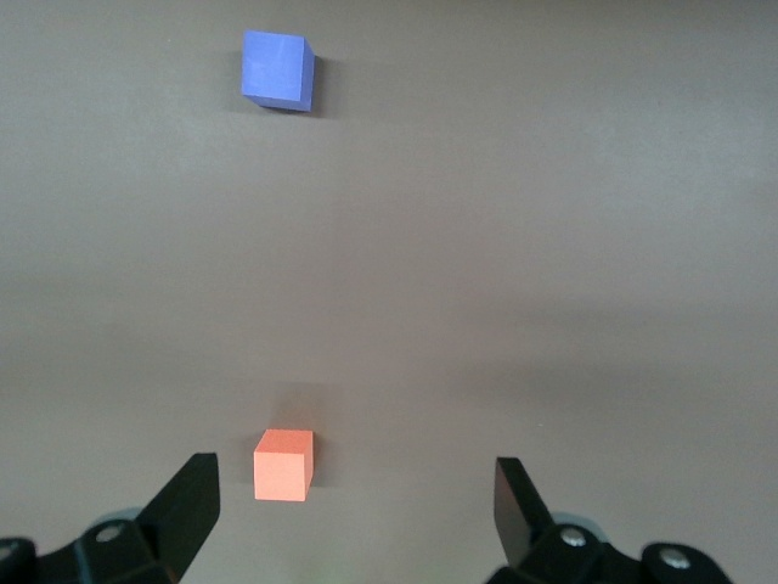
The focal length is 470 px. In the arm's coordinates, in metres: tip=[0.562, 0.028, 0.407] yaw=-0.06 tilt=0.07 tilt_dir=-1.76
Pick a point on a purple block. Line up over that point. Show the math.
Purple block: pixel (277, 69)
Spot straight below the gripper: (382, 282)
Error right in the picture ≈ -0.098 m
Error up in the picture ≈ 0.224 m
Picture right, in the arm's axes = (cos(yaw), sin(yaw)) = (cos(-0.06), sin(-0.06)) = (0.998, -0.060)
Picture up, in the arm's axes = (-sin(yaw), cos(yaw)) = (0.060, 0.998)
Move = error right * picture right + error up * picture up = -0.098 * (0.998, -0.060) + 0.224 * (0.060, 0.998) = (-0.084, 0.229) m
Target = tip + move = (0.562, 0.028) + (-0.084, 0.229) = (0.478, 0.257) m
Length of the move = sqrt((-0.084)^2 + 0.229^2) = 0.244 m
Lined up before the move (within 0.02 m)? 0.244 >= 0.02, so no
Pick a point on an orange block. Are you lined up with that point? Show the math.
Orange block: pixel (285, 465)
Spot straight below the gripper: (382, 282)
Error right in the picture ≈ -0.119 m
Error up in the picture ≈ -0.207 m
Picture right, in the arm's axes = (cos(yaw), sin(yaw)) = (cos(-0.06), sin(-0.06)) = (0.998, -0.060)
Picture up, in the arm's axes = (-sin(yaw), cos(yaw)) = (0.060, 0.998)
Move = error right * picture right + error up * picture up = -0.119 * (0.998, -0.060) + (-0.207) * (0.060, 0.998) = (-0.131, -0.199) m
Target = tip + move = (0.562, 0.028) + (-0.131, -0.199) = (0.431, -0.171) m
Length of the move = sqrt((-0.131)^2 + (-0.199)^2) = 0.238 m
Lined up (within 0.02 m)? 0.238 >= 0.02, so no
